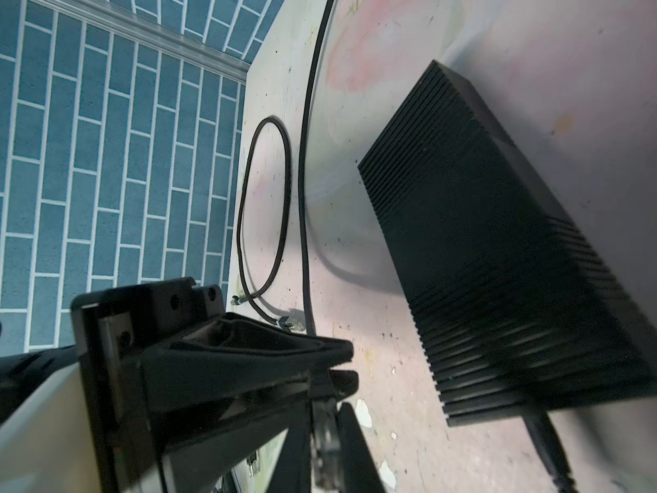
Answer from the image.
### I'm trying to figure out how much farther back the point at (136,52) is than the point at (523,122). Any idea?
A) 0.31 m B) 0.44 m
B

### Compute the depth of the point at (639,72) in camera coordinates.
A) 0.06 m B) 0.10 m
B

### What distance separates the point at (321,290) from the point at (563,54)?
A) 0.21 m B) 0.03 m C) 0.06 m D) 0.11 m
A

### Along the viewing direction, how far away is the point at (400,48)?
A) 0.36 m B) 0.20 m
B

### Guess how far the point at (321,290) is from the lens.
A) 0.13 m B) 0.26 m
B

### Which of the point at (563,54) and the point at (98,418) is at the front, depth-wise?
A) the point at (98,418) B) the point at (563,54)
A

